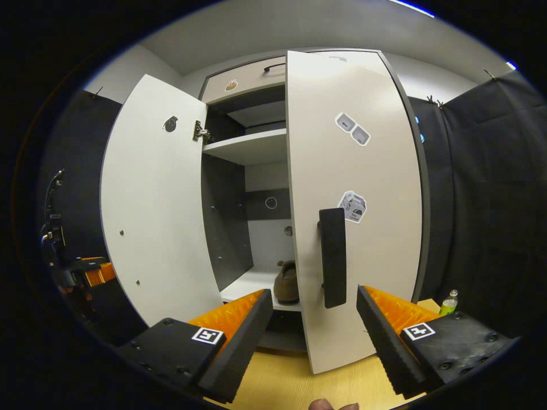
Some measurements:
Operator: From the camera, how far is pixel column 453, row 288? Answer in cm. Digits only.
Robot: 60
Operator: What is the depth value of pixel column 255, row 253? Answer in cm. Digits only.
Robot: 71
Operator: Which lies at the greater depth: pixel column 242, row 289 or pixel column 331, row 75?
Robot: pixel column 242, row 289
Operator: Give me the depth of pixel column 188, row 267. Answer in cm. Digits only.
Robot: 35
Operator: What distance is pixel column 334, row 163 from the camera at? Answer in cm. Digits only.
Robot: 28
Operator: What is the distance between pixel column 453, row 288 and pixel column 345, row 117, measured point to point? Answer in cm. Digits only.
Robot: 132
